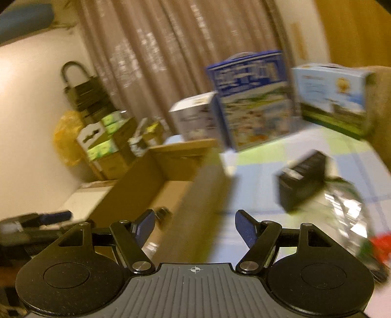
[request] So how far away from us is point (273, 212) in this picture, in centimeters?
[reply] It's roughly 35 cm from the lens.
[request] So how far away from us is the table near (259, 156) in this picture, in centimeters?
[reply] It's roughly 52 cm from the lens.
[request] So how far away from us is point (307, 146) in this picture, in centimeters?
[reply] It's roughly 48 cm from the lens.
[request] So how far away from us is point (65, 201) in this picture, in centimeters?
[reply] It's roughly 140 cm from the lens.
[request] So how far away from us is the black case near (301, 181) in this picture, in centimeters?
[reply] It's roughly 29 cm from the lens.
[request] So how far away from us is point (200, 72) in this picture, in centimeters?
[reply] It's roughly 140 cm from the lens.
